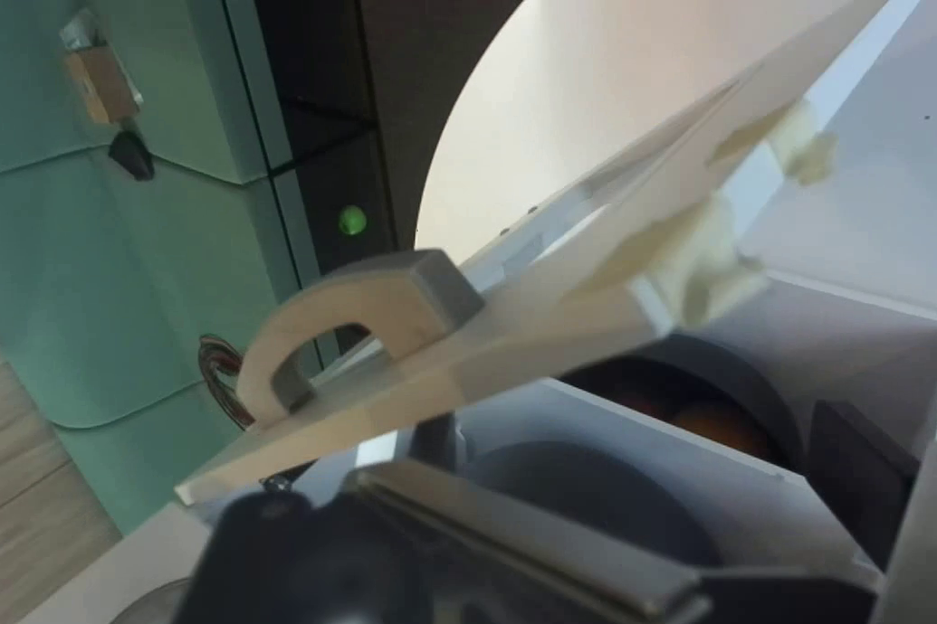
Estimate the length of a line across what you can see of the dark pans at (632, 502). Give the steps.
Actual span ≈ 10.2 cm
Opposite edges: (494, 449), (707, 532)
Apparent span = sqrt((707 - 494)^2 + (532 - 449)^2) = 229 px
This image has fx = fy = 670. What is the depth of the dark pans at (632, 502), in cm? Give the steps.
Depth = focal length * actual span / apparent span = 670 * 10.2 / 229 = 29.8 cm
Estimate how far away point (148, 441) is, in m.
2.053
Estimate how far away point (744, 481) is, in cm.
27.4
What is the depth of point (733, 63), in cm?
40.0
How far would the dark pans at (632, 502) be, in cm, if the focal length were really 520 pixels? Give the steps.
Depth = focal length * actual span / apparent span = 520 * 10.2 / 229 = 23.2 cm
